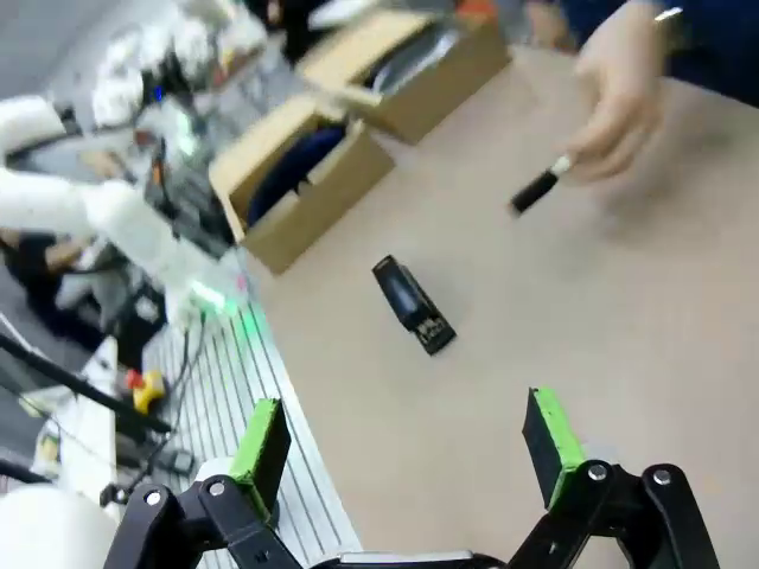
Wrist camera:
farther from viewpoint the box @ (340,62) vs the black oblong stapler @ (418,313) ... the box
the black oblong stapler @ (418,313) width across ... 1.2in
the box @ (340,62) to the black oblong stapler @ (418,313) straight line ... 24.2in
